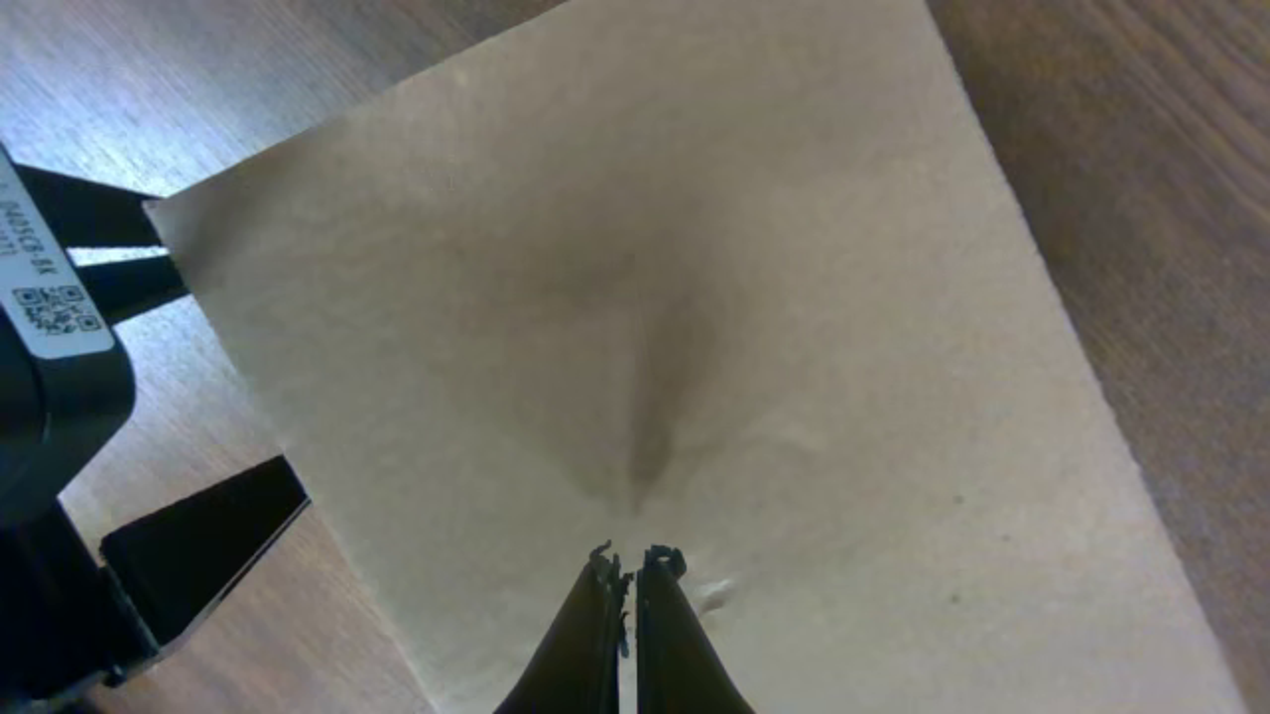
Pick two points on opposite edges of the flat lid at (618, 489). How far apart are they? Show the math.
Physical size ≈ 13.4 cm
Endpoints: (377, 601), (1055, 289)
Apparent size = √((1055 - 377)² + (601 - 289)²) = 746 px
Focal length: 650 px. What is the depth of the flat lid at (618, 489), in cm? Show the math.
Distance = focal length × physical size / apparent size = 650 × 13.4 / 746 = 11.7 cm
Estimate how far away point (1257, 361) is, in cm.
20.9
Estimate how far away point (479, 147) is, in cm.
10.8
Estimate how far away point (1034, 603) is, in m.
0.121
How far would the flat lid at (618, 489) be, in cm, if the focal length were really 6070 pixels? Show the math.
Distance = focal length × physical size / apparent size = 6070 × 13.4 / 746 = 109.0 cm
